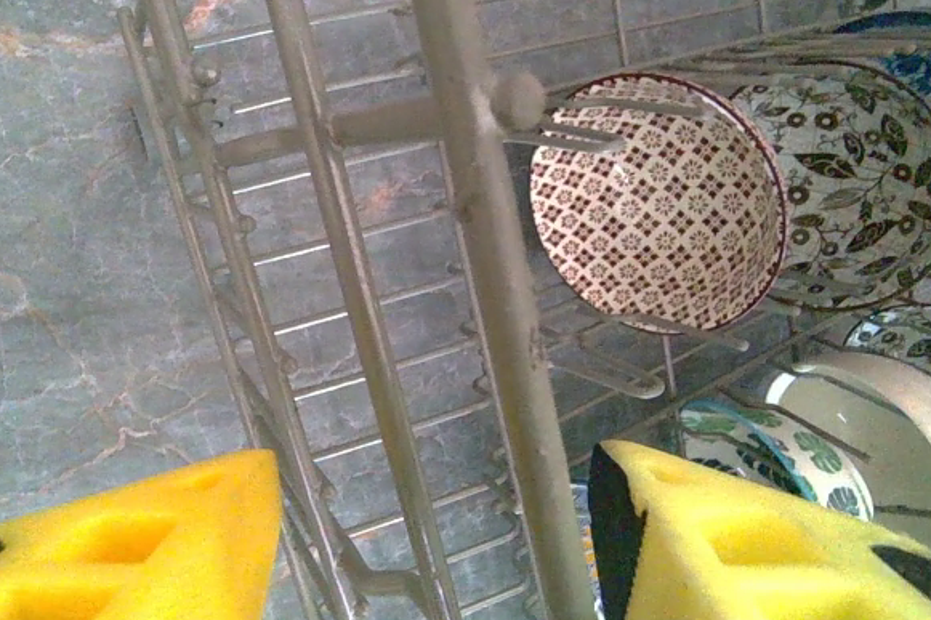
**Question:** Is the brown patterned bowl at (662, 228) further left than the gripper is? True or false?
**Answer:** false

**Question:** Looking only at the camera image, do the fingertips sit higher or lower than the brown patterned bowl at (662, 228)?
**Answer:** lower

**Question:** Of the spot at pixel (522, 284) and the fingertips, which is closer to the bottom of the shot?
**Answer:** the fingertips

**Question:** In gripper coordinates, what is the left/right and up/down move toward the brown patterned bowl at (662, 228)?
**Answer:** 109 mm to the right and 52 mm down

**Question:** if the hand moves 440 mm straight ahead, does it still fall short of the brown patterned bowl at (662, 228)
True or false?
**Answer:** false

